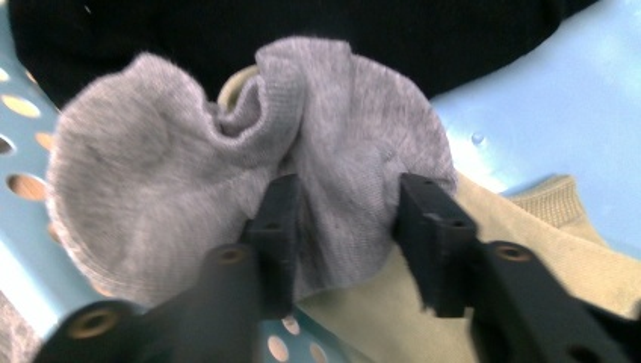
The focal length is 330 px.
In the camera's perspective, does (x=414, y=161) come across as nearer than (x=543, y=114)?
Yes

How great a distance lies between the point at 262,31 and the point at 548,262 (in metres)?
0.139

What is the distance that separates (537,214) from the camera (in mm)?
121

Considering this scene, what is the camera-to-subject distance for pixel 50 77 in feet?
0.343

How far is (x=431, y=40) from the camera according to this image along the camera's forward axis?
0.381ft

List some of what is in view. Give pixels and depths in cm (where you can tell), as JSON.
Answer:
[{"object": "grey sock", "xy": [151, 174]}, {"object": "beige cloth", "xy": [529, 227], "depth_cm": 11.9}, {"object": "black garment", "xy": [303, 29], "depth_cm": 12.6}]

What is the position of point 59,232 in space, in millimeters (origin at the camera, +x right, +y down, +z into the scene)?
(-55, 11, 69)

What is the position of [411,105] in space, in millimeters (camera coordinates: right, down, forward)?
(28, -23, 99)

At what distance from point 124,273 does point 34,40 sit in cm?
8.5

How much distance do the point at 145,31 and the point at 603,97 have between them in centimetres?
17.2

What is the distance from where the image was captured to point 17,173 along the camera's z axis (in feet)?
0.248

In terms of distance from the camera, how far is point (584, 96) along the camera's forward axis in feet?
0.401

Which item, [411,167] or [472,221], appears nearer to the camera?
[472,221]

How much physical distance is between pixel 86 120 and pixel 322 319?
0.096 meters

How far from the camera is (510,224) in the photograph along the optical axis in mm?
119

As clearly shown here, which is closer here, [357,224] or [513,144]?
[357,224]

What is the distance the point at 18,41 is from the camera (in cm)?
9.9

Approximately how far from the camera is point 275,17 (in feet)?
0.415
